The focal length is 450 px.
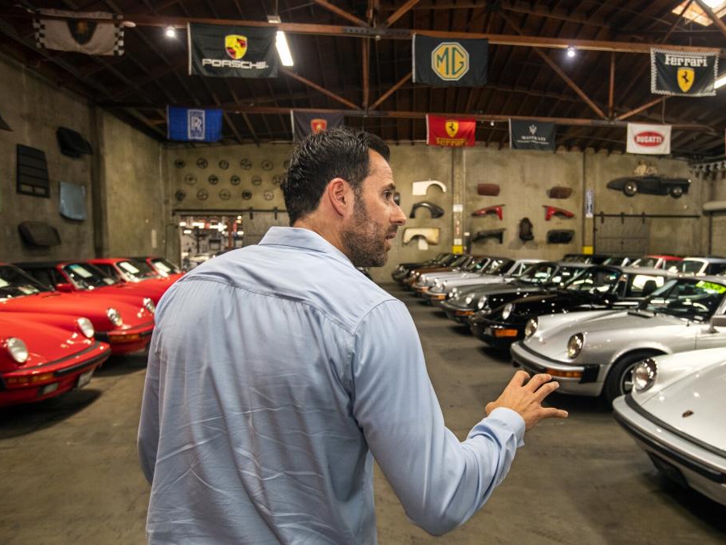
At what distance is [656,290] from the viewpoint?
5.14 metres

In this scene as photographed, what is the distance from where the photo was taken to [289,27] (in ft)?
28.2

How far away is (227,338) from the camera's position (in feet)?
2.67

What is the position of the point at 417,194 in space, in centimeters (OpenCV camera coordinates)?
(242, -344, 2014)

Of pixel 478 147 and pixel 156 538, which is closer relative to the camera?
pixel 156 538

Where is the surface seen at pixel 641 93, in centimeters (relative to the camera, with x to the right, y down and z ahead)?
(923, -591, 1516)

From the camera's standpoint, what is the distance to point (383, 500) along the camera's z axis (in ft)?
9.62

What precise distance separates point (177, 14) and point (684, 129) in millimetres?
15079

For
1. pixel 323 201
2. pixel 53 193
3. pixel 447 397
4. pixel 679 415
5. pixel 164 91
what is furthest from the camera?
pixel 164 91

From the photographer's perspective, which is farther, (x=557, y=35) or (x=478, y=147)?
(x=478, y=147)

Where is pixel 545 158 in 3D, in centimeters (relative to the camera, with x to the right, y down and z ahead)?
(831, -518, 2076)

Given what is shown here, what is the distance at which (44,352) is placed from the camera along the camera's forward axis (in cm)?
406

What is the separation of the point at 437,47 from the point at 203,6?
5.49 metres

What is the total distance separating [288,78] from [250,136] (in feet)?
18.2

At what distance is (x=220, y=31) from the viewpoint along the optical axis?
25.8 ft

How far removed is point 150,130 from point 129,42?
6729 millimetres

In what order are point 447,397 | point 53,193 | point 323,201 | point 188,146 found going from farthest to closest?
point 188,146 > point 53,193 > point 447,397 > point 323,201

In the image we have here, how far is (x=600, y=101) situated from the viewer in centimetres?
1603

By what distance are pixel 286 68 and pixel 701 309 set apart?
11.8 metres

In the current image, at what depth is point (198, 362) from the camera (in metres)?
0.83

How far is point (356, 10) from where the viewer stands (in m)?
11.6

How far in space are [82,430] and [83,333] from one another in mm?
1220

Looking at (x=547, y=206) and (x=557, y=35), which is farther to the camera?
(x=547, y=206)
